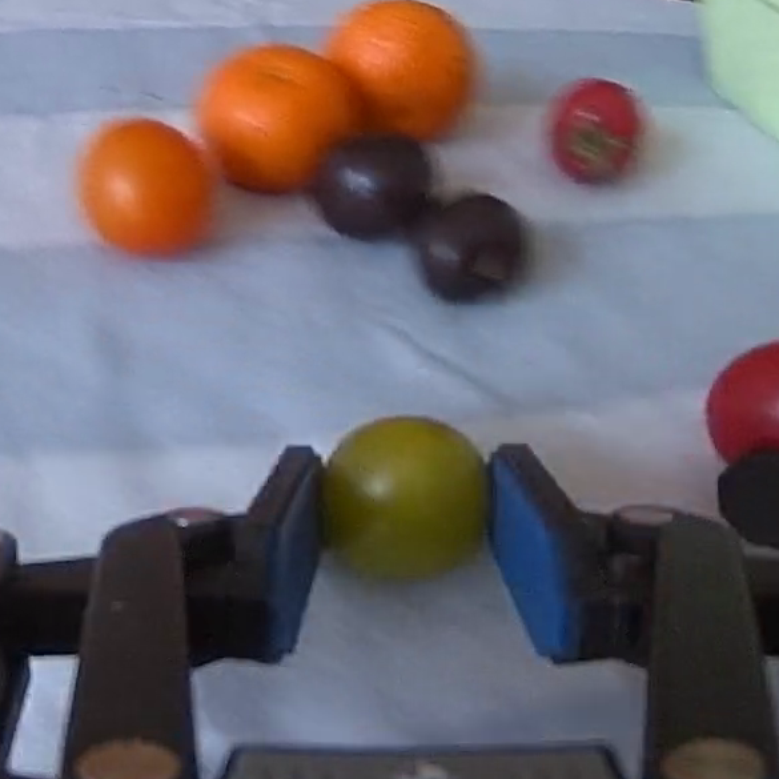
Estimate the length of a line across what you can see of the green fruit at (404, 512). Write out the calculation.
True span ~ 2.6 cm
Edges: (404, 417), (404, 581)
Apparent span = 581 - 417 = 164 px
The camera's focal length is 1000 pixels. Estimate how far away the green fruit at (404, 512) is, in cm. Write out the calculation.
Depth = focal length * true span / apparent span = 1000 * 2.6 / 164 = 15.9 cm
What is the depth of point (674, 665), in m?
0.073
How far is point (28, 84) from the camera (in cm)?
27.4
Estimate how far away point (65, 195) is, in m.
0.231
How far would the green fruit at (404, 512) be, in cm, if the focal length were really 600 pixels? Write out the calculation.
Depth = focal length * true span / apparent span = 600 * 2.6 / 164 = 9.5 cm
